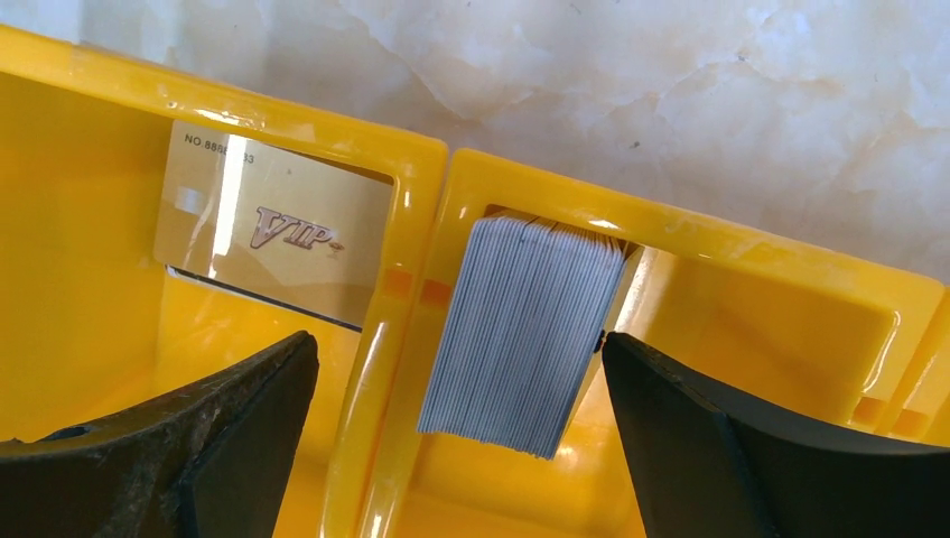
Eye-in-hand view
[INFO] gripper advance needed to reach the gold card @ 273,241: 4 cm
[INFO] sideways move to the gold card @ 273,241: Left: 7 cm
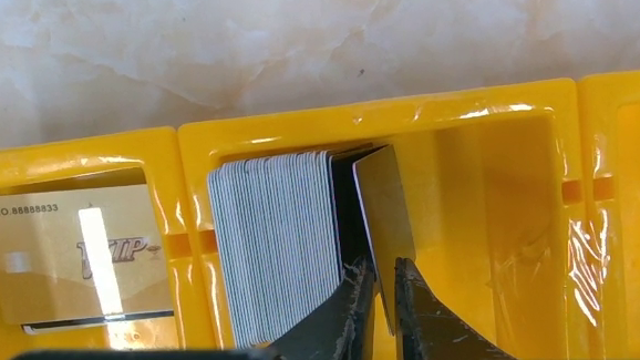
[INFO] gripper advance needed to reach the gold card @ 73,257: 3 cm
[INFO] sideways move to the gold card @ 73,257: Left: 13 cm
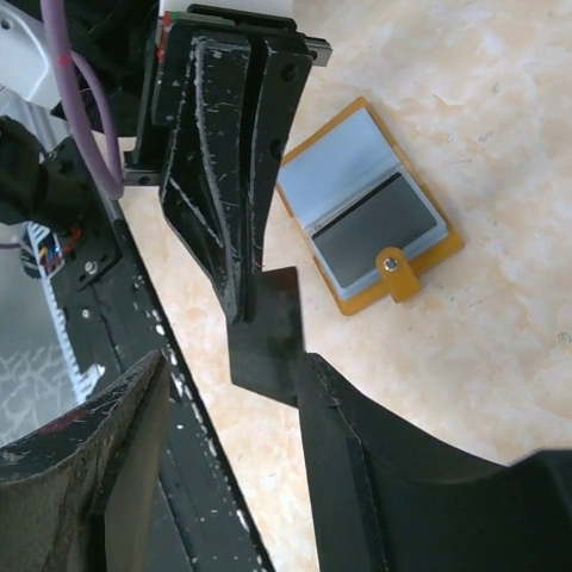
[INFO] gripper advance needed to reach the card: 5 cm
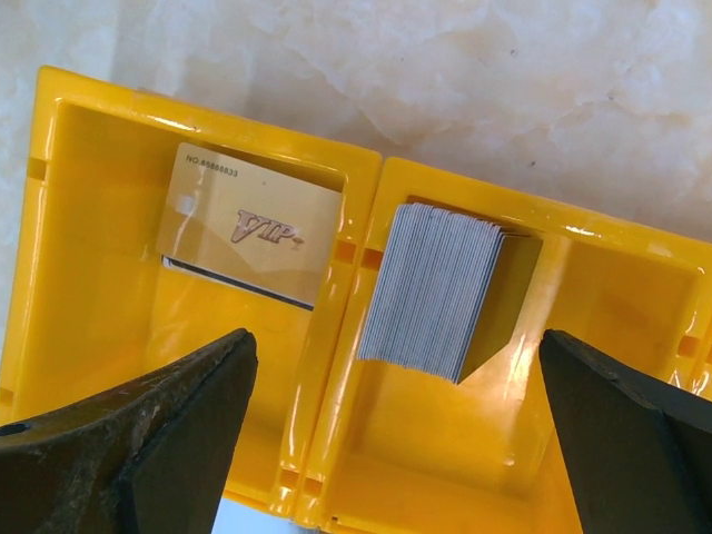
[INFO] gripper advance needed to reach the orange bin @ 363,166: 5 cm
